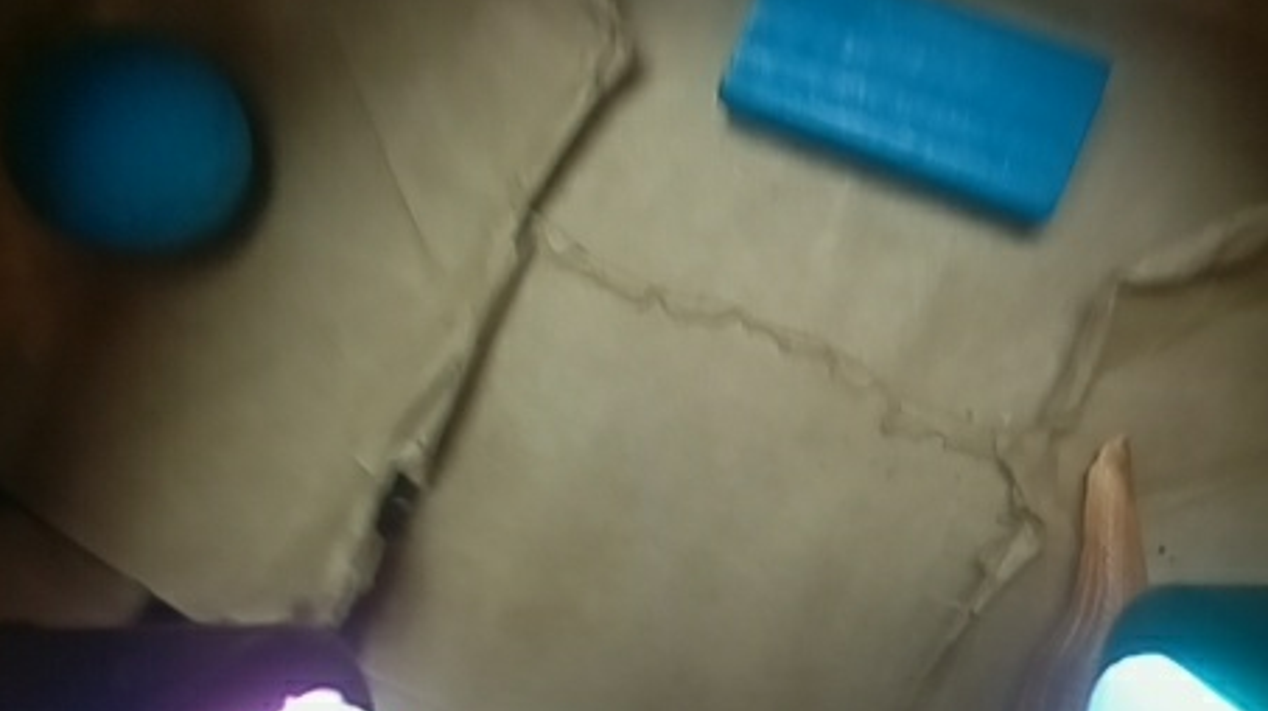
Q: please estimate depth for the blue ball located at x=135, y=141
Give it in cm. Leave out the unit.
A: 16.9
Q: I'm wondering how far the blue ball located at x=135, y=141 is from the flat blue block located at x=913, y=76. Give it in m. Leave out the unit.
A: 0.144
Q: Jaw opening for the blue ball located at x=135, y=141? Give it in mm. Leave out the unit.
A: 49
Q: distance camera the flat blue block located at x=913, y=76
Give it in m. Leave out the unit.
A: 0.161
